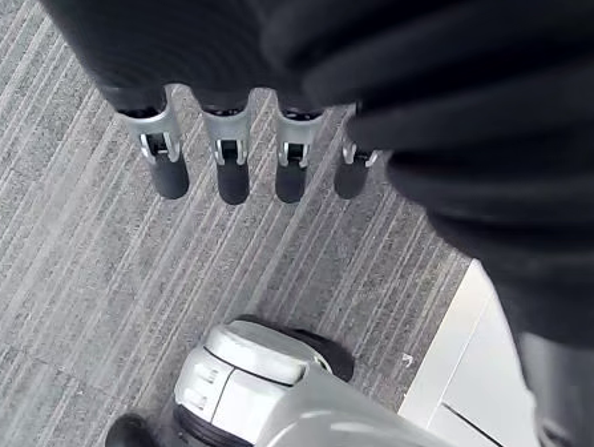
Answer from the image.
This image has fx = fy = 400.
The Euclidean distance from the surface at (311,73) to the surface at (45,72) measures 609 mm.
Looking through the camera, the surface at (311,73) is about 74 mm away.
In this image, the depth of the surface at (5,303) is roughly 558 mm.
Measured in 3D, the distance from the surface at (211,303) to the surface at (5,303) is 277 mm.
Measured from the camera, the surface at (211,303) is 567 mm away.
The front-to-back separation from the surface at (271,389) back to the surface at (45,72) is 251 mm.
